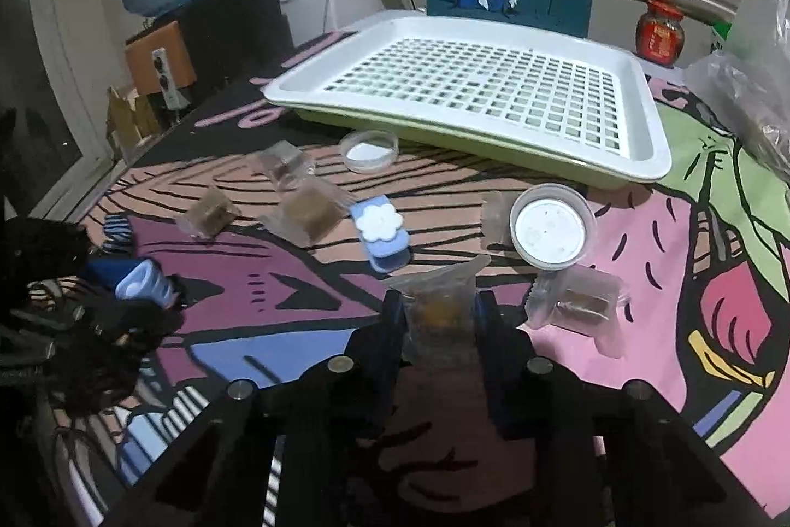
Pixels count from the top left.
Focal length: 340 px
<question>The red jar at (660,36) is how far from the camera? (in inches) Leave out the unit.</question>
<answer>15.0</answer>
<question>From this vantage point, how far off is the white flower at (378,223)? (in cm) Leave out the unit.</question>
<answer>15.8</answer>
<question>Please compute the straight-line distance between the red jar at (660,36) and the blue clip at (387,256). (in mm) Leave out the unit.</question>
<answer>525</answer>
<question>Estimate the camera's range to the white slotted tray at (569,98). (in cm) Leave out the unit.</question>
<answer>27.3</answer>
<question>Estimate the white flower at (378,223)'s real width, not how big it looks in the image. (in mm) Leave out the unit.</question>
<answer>22</answer>
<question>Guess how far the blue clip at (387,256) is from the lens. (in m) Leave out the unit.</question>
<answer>0.151</answer>
